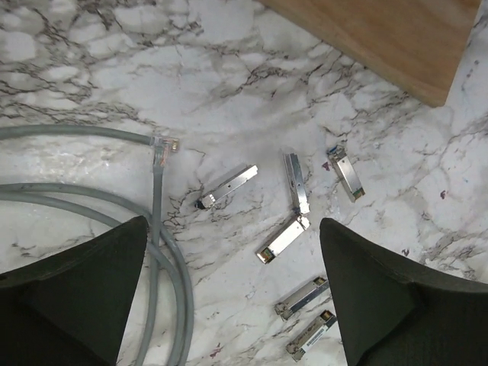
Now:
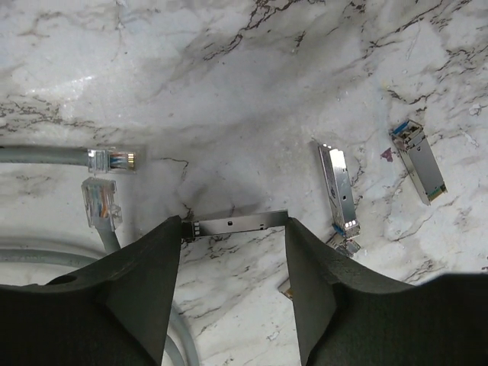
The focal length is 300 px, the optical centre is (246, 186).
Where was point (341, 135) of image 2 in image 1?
[296, 149]
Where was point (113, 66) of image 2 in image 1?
[172, 94]
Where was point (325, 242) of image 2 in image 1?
[287, 221]
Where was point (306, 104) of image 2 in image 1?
[276, 128]
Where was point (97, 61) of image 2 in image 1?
[164, 90]
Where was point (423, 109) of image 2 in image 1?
[345, 140]
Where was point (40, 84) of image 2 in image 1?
[131, 98]
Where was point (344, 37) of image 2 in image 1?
[297, 95]
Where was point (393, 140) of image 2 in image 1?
[329, 157]
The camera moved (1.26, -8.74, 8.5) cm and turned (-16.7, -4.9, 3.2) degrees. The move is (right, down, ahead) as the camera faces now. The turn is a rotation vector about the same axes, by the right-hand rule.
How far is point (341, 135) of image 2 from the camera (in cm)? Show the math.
In image 1: (296, 149)
Lens distortion: small
Without the rotation = (296, 149) rotated by (16.7, 4.9, -3.2) degrees = (324, 48)
Disparity in y = 48 - 135 = -87 px
Pixels from centre = 48 - 186 = -138 px
Depth = (focal length * move down - pixels from centre * move ahead) / disparity = (300 * (-8.74) - (-138) * 8.5) / (-87) = (-2622 - (-1173)) / (-87) = -1449 / (-87) = 16.7 cm
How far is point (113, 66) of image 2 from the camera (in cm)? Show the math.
In image 1: (172, 94)
Lens distortion: small
Without the rotation = (172, 94) rotated by (16.7, 4.9, -3.2) degrees = (182, -7)
Disparity in y = -7 - 66 = -73 px
Pixels from centre = -7 - 186 = -193 px
Depth = (focal length * move down - pixels from centre * move ahead) / disparity = (300 * (-8.74) - (-193) * 8.5) / (-73) = (-2622 - (-1640.5)) / (-73) = -981.5 / (-73) = 13.4 cm
